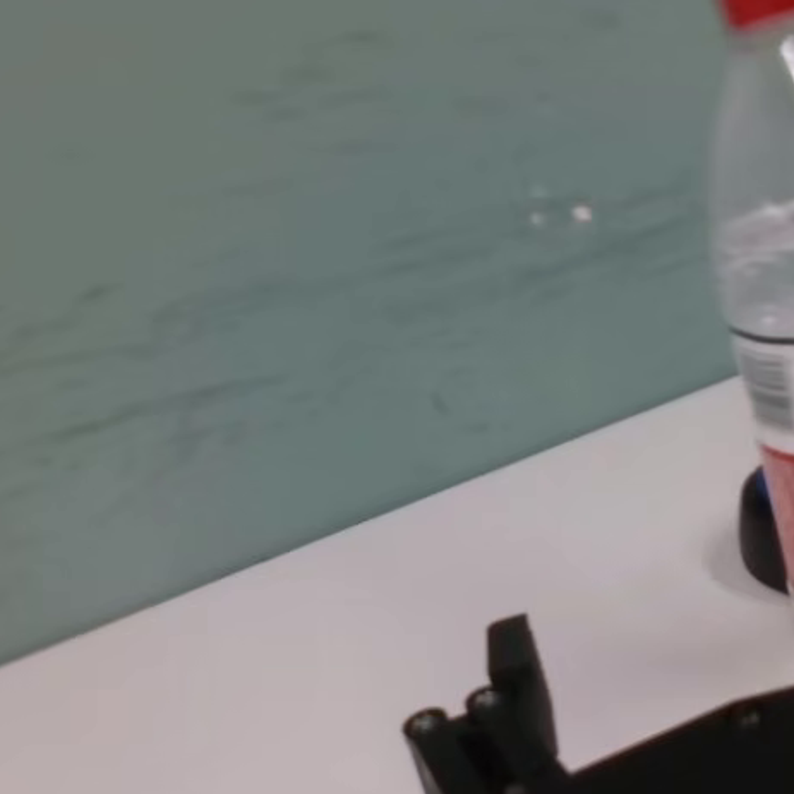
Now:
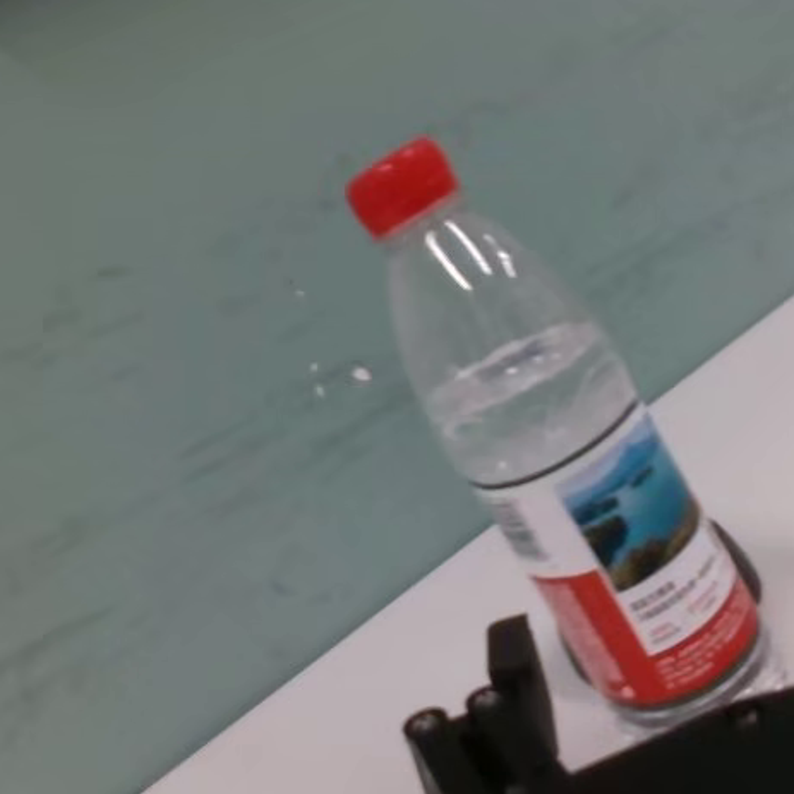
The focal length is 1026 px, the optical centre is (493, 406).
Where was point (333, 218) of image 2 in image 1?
[602, 40]
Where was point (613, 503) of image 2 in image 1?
out of view
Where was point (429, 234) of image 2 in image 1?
[789, 41]
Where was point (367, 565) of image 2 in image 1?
[533, 407]
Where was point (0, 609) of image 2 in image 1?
[187, 343]
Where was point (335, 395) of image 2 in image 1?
[551, 227]
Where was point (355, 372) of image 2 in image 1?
[576, 210]
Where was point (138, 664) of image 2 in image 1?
[297, 435]
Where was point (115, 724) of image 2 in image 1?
[263, 485]
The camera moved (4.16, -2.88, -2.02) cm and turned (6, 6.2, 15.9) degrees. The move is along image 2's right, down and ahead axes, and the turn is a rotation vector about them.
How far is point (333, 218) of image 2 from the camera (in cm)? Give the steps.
In image 1: (602, 40)
Lens distortion: small
Corrected for the turn = (602, 40) rotated by (-6, -6.2, -15.9) degrees = (404, 156)
Shift in x = 404 − 333 = 71 px
Pixels from centre = 404 − 493 = -89 px
Depth = (focal length × move right − pixels from centre × move ahead) ÷ shift = (1026 × 4.16 − (-89) × (-2.02)) ÷ 71 = (4268.16 − 179.78) ÷ 71 = 4088.38 ÷ 71 = 57.6 cm
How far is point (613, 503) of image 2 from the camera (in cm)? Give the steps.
In image 1: out of view, so can't triangulate
Depth by eye ≈ 31.0 cm
